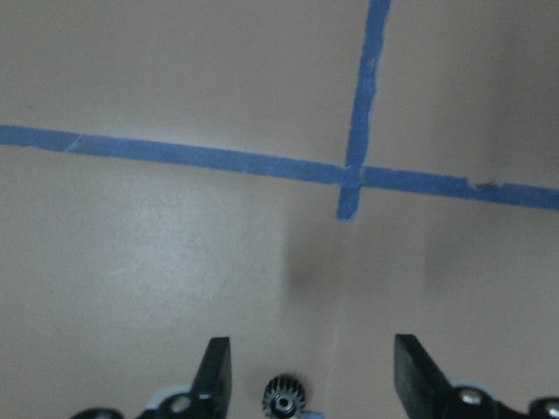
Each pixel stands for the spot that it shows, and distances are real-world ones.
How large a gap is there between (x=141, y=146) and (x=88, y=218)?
0.154ft

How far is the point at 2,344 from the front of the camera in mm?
219

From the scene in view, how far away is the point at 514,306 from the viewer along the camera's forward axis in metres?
0.20

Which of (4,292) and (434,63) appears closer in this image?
(434,63)

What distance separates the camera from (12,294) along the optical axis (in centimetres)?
21.6

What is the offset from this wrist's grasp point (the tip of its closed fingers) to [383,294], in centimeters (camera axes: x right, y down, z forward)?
(3.9, -1.5, 4.4)

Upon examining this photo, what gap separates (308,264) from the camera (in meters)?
0.20

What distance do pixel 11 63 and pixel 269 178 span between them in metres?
0.14

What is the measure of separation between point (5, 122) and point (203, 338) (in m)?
0.15

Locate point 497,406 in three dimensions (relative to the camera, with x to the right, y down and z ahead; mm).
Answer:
(56, 51, 104)

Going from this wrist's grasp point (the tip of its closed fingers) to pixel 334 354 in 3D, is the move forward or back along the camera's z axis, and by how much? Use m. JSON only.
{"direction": "forward", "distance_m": 0.049}

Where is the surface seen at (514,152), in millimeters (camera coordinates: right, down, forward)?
(110, -27, 192)

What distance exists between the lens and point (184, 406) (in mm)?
107

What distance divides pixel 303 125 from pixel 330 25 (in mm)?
47

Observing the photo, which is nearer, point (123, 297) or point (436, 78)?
point (436, 78)

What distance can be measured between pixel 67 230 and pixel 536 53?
0.799 ft

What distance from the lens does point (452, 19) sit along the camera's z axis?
18.6 centimetres

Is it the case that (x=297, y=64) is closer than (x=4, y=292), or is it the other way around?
(x=297, y=64)

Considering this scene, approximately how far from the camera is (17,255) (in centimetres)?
21.3

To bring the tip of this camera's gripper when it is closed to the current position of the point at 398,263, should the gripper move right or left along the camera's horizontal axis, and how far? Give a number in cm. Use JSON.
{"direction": "right", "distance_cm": 4.6}

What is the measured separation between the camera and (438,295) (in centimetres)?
20.2

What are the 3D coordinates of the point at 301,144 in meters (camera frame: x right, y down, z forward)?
(0.010, -0.032, 0.197)

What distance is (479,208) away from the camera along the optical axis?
0.20 m

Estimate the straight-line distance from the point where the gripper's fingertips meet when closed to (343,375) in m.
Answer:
0.06

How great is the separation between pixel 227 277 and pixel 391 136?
107mm
